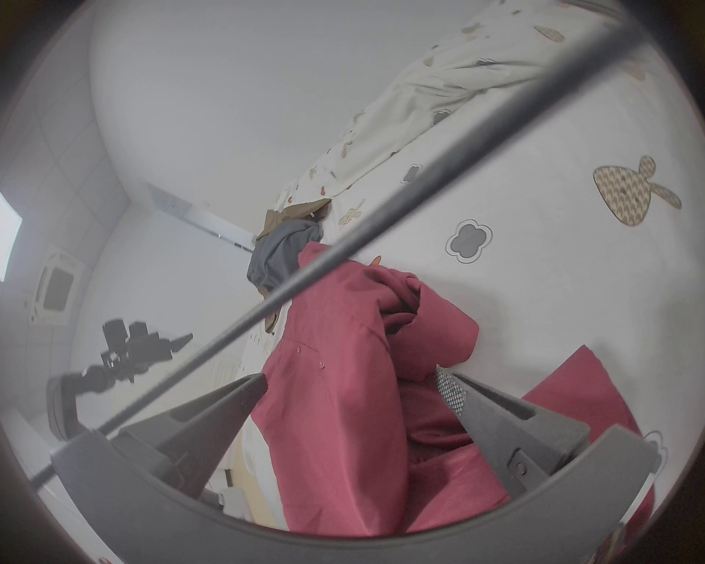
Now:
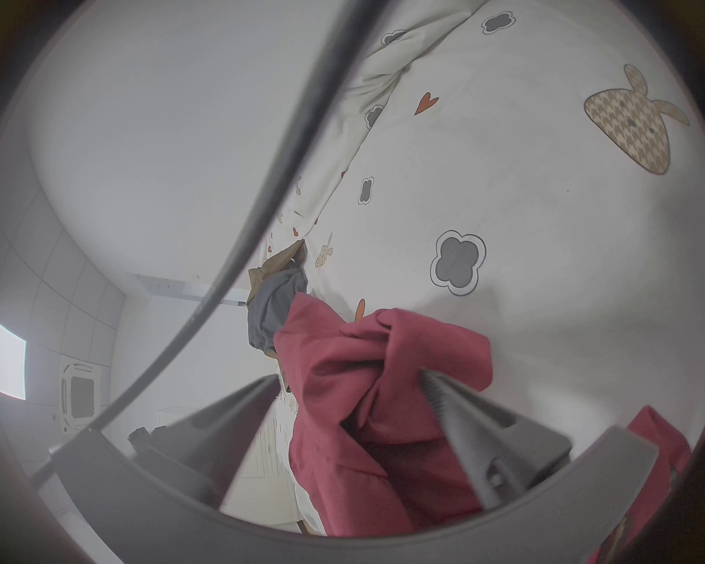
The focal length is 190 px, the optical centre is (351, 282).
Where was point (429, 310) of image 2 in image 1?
[437, 270]
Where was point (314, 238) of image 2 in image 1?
[343, 200]
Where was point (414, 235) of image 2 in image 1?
[441, 216]
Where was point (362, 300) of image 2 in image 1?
[379, 256]
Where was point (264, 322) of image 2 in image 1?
[270, 259]
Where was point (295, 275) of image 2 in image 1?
[312, 227]
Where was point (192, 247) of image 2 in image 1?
[214, 173]
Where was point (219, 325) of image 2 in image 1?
[211, 258]
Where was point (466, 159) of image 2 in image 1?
[500, 176]
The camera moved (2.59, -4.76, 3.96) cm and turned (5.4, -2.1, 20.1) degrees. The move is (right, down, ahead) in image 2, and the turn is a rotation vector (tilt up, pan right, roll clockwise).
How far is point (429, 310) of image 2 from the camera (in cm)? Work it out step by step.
Same point in image 1: (437, 270)
Lens distortion: small
Corrected for the turn = (437, 270) rotated by (-5.4, 2.1, -20.1) degrees = (438, 257)
Shift in y = 257 − 310 = -53 px
Pixels from centre = 257 − 282 = -25 px
Depth = (focal length × move down − pixels from centre × move ahead) ÷ shift = (190 × (-4.76) − (-25) × 3.96) ÷ (-53) = (-904.4 − (-99)) ÷ (-53) = -805.4 ÷ (-53) = 15.2 cm
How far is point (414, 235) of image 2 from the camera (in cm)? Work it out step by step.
Same point in image 1: (441, 216)
Lens distortion: too large to triangulate
Depth by eye ≈ 16.8 cm
